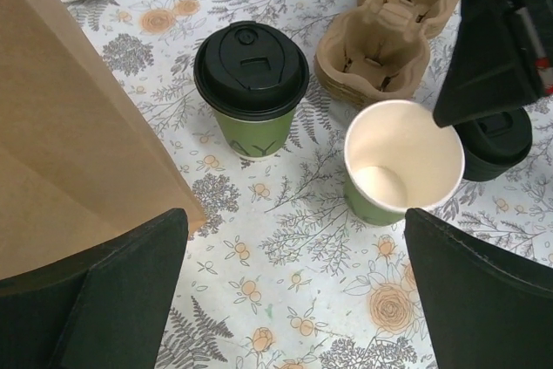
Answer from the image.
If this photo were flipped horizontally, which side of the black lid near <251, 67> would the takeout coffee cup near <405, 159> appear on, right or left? left
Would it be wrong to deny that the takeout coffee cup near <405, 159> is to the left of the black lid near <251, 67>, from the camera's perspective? no
